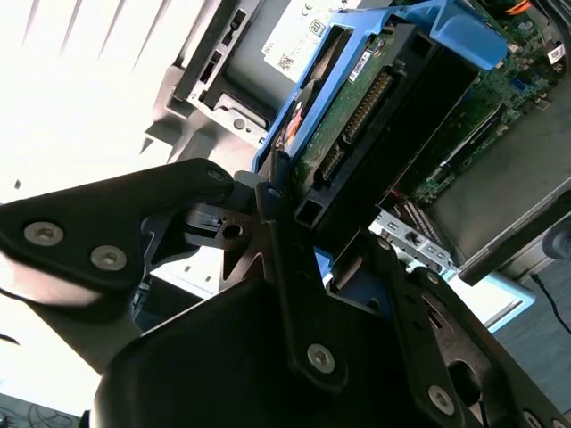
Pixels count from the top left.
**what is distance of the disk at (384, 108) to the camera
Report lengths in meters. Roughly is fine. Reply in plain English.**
Along the camera's viewing axis, the disk at (384, 108) is 0.11 m out.

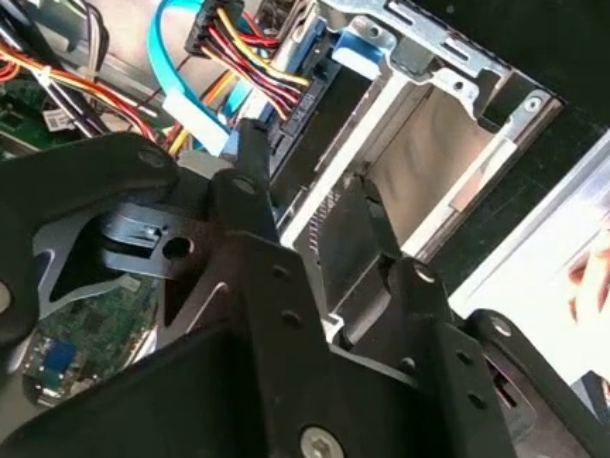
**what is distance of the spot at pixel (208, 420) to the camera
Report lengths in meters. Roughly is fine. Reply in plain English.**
Along the camera's viewing axis, the spot at pixel (208, 420) is 0.07 m out.

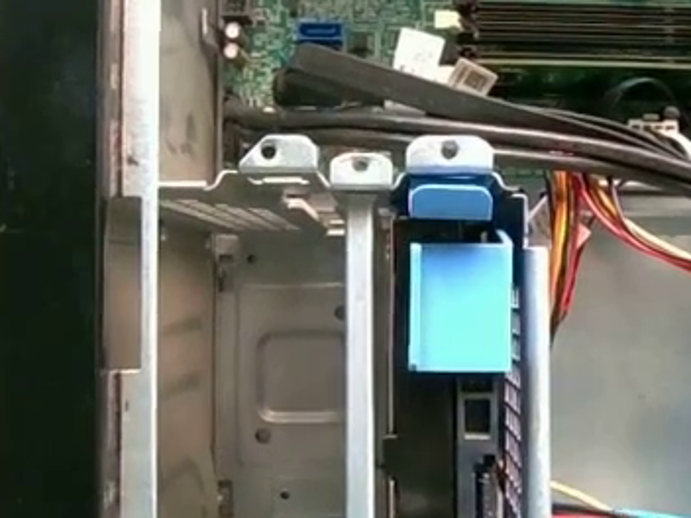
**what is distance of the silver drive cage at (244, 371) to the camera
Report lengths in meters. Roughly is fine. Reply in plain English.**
Along the camera's viewing axis, the silver drive cage at (244, 371) is 0.31 m out.

